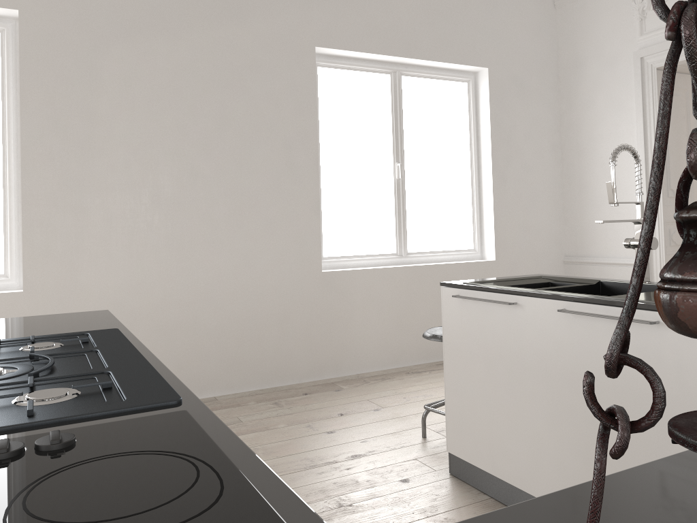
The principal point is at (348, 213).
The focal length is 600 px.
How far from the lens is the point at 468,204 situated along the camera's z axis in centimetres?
567

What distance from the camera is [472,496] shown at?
2.55 metres

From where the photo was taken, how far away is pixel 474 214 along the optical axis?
562cm

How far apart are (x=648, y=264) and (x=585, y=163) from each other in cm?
340

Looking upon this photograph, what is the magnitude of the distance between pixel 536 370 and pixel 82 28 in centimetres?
349

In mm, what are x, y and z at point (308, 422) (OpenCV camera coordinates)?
(-238, 1251, 3599)

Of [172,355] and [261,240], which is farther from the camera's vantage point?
[261,240]

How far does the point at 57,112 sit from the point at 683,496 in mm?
4067

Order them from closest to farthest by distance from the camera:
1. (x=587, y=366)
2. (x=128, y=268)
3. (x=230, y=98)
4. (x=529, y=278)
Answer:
1. (x=587, y=366)
2. (x=529, y=278)
3. (x=128, y=268)
4. (x=230, y=98)

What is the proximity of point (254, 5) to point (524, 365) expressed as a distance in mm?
3363

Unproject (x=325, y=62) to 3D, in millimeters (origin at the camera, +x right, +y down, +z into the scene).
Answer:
(-188, -1237, 4953)

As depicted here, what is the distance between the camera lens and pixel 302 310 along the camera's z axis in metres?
4.60

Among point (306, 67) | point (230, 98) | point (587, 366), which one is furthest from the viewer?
point (306, 67)

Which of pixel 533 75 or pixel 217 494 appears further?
pixel 533 75

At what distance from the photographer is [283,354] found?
452 cm

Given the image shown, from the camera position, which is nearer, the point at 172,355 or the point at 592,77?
the point at 172,355

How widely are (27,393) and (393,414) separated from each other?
297 cm

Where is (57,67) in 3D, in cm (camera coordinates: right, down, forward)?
(-188, -94, 388)

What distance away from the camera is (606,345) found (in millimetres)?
2002

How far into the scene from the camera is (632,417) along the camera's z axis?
1919mm

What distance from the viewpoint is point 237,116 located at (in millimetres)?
4424

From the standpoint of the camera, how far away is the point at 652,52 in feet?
16.4

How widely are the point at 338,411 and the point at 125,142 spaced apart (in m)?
2.26
